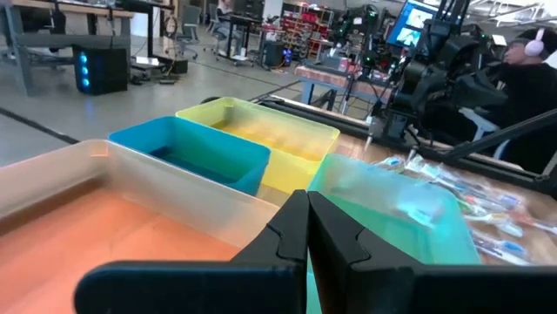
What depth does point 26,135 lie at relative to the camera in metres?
2.330

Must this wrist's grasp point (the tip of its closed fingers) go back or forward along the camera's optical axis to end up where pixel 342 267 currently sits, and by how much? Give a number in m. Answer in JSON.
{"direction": "back", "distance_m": 0.047}

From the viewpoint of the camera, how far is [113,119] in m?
2.866

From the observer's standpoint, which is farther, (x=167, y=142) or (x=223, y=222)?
(x=167, y=142)

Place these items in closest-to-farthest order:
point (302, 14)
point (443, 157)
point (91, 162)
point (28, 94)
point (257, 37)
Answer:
1. point (91, 162)
2. point (443, 157)
3. point (28, 94)
4. point (302, 14)
5. point (257, 37)

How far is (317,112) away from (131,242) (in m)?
0.679

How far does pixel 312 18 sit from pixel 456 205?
15.764 ft

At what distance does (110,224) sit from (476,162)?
2.731ft

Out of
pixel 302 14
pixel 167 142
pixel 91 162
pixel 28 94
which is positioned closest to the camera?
pixel 91 162

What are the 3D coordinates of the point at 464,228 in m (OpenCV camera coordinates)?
(0.214, 0.079, 0.325)

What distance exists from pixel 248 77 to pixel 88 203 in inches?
205.93

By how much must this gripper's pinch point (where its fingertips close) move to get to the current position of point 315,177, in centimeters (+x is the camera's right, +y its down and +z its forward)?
(3.6, 0.4, 26.1)

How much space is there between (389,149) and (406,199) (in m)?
0.364

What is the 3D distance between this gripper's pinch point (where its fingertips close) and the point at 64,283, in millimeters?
264

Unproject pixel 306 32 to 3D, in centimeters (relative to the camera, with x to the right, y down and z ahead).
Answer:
(43.4, -209.8, 464.8)

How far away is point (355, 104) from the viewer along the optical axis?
1.840 metres

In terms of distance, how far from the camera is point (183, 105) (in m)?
3.621

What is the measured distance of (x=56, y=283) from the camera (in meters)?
0.248

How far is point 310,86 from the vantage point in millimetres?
1854

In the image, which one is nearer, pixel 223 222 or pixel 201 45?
pixel 223 222

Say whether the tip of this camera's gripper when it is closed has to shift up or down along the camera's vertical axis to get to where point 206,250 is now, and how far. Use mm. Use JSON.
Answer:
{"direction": "down", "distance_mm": 83}

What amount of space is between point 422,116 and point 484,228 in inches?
8.70

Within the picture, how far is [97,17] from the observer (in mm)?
3442

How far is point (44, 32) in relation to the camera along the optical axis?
3.064 metres

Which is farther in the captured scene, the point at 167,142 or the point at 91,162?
the point at 167,142

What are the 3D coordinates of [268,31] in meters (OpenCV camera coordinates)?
(-0.209, -2.212, 4.867)

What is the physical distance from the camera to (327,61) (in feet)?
6.363
